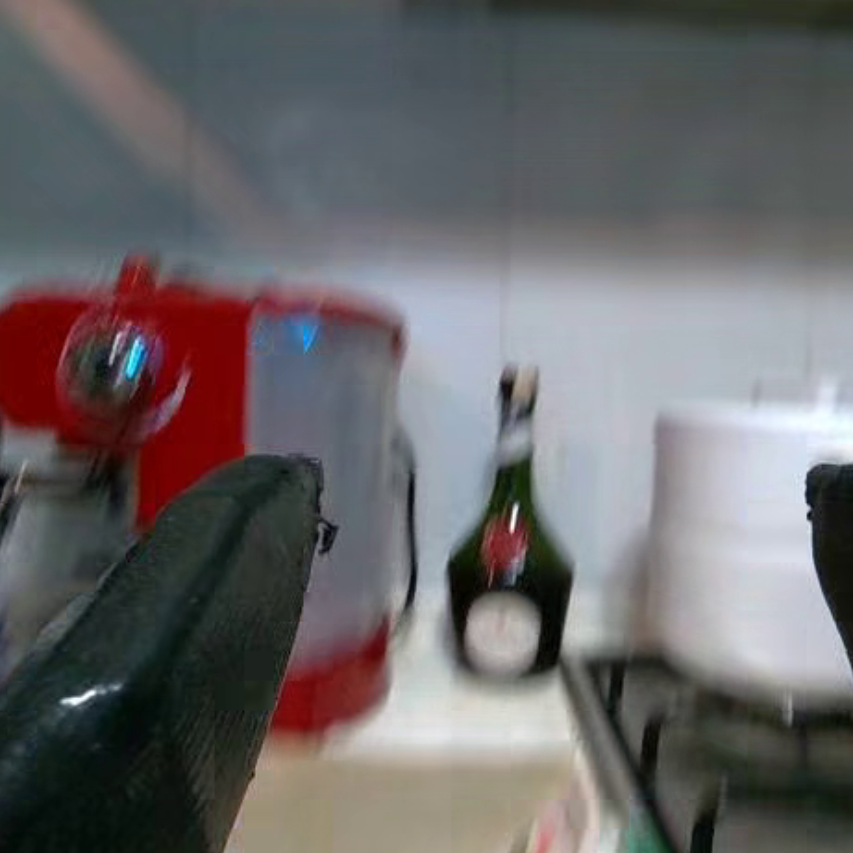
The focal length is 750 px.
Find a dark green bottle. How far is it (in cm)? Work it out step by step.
Location: (507, 570)
Edge pixels: (510, 367), (510, 678)
Apparent size = 678 − 367 = 311 px
Physical size ≈ 23.0 cm
Depth = focal length × physical size / apparent size = 750 × 23.0 / 311 = 55.5 cm
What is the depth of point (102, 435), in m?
0.439
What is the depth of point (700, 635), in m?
0.464
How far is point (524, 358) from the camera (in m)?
0.669
